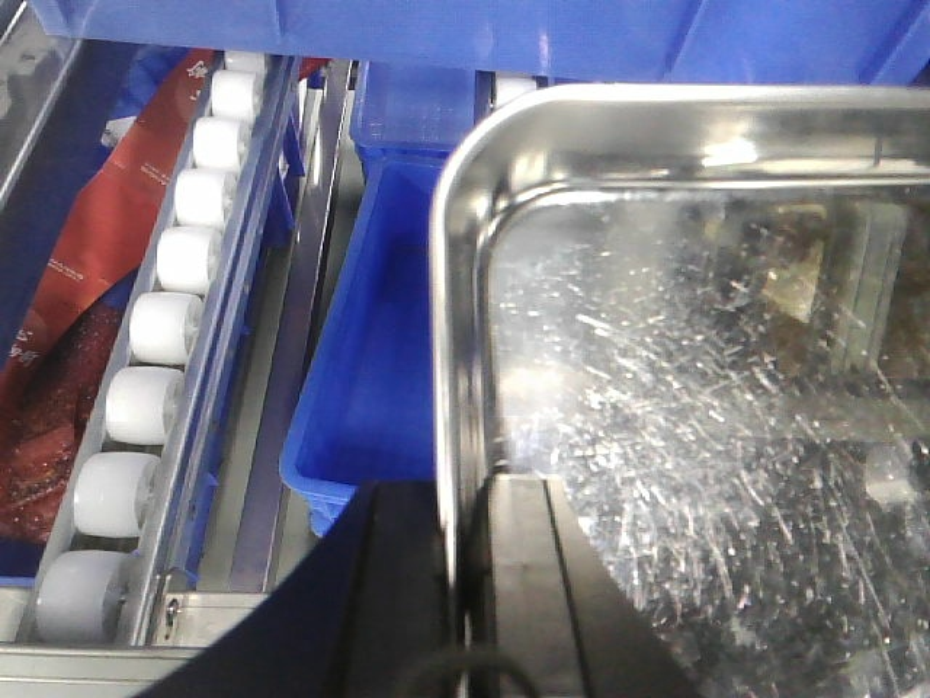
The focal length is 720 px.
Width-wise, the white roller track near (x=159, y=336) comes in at 2.7 cm.
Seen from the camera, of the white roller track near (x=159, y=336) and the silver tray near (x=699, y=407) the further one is the white roller track.
